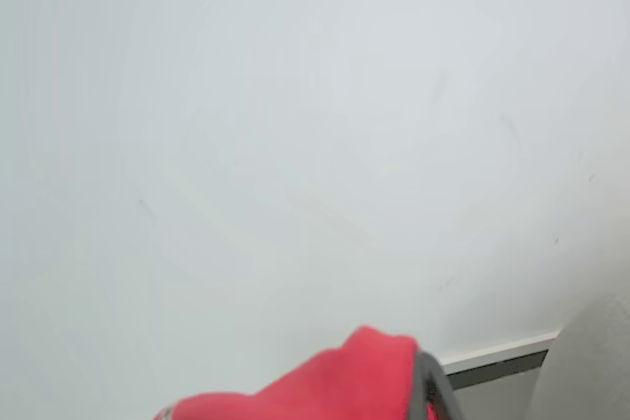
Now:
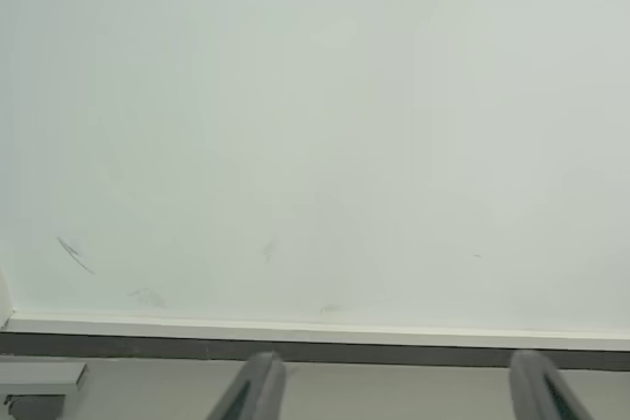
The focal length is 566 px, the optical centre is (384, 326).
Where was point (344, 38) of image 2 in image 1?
out of view
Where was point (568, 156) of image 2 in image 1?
[305, 214]
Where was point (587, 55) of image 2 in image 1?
[297, 110]
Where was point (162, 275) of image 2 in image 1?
out of view
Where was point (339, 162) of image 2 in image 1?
[30, 271]
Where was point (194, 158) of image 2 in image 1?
out of view
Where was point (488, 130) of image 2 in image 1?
[207, 204]
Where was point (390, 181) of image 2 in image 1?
[104, 279]
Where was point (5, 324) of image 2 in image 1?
out of view
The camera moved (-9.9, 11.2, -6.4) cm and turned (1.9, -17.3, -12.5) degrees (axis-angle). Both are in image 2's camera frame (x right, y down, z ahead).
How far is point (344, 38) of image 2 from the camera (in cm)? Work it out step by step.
Match in image 1: out of view, so can't triangulate
Depth ≈ 61.5 cm
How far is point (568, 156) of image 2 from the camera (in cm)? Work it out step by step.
Match in image 1: (305, 214)
Lens distortion: small
Corrected for the turn = (305, 214) rotated by (-1.9, 17.3, 12.5) degrees = (500, 237)
Disparity in y = 237 - 156 = 81 px
Pixels from centre = 237 - 326 = -89 px
Depth = (focal length · move down - pixels from centre · move ahead) / disparity = (566 · 11.2 - (-89) · (-6.4)) / 81 = (6339.2 - 569.6) / 81 = 5769.6 / 81 = 71.2 cm
